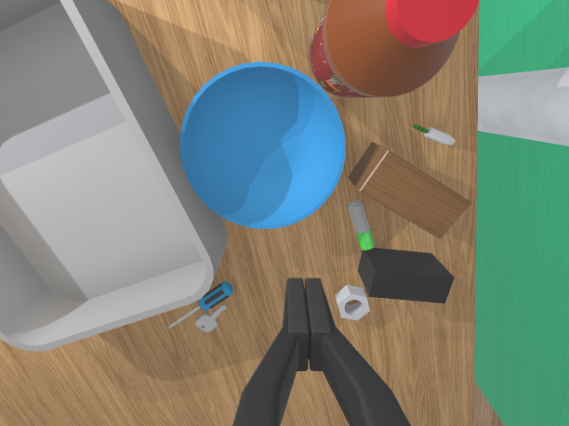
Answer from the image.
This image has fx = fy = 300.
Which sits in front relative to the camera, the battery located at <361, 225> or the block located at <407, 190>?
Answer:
block
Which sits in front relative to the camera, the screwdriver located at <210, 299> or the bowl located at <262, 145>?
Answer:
bowl
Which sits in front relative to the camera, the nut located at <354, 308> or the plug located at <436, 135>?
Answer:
plug
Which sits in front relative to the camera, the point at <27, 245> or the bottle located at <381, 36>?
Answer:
bottle located at <381, 36>
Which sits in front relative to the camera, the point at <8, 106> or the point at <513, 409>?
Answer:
point at <8, 106>
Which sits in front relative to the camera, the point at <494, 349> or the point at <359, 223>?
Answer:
point at <359, 223>
